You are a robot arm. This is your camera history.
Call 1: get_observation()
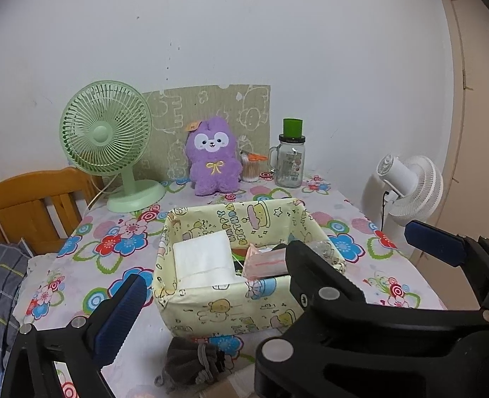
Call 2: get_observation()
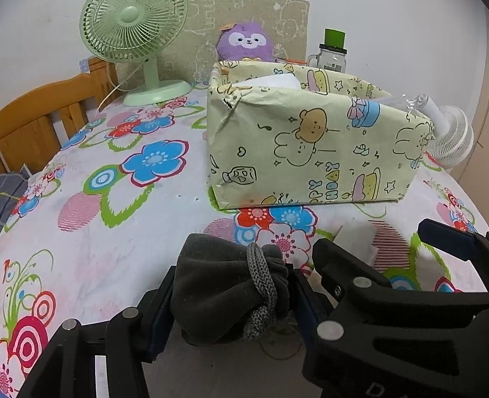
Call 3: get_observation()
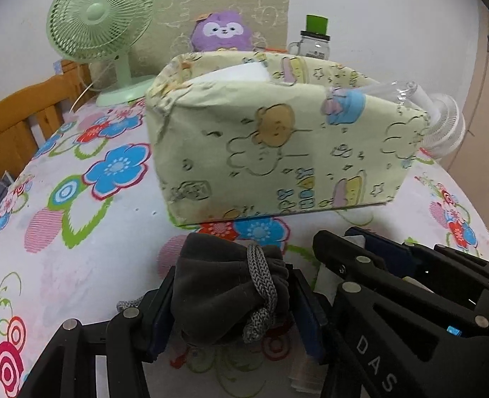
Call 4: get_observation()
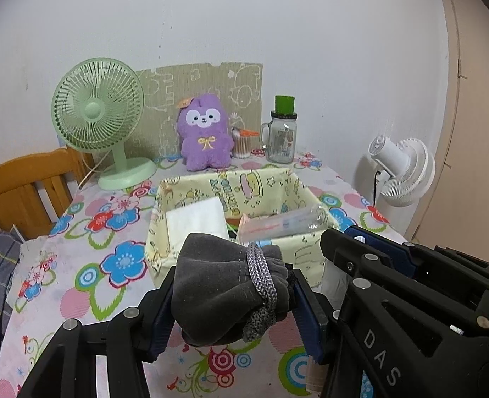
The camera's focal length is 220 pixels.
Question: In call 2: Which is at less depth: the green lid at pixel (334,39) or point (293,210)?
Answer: point (293,210)

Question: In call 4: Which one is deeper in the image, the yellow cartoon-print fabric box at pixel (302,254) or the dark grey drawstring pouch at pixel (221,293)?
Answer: yellow cartoon-print fabric box

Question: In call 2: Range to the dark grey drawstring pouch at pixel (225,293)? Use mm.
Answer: 83

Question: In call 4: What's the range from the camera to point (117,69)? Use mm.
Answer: 326

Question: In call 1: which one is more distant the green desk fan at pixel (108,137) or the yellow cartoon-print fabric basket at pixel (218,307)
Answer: green desk fan

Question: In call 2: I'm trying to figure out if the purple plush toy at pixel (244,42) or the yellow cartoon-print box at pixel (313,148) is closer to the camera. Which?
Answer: yellow cartoon-print box

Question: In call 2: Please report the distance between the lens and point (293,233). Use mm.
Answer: 165

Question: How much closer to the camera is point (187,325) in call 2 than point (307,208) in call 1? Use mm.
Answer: 424

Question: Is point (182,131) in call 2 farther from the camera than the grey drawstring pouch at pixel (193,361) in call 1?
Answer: yes

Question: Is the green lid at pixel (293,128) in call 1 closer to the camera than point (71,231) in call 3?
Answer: no

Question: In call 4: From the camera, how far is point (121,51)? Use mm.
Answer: 448

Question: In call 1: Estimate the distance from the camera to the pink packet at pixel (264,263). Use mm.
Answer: 242

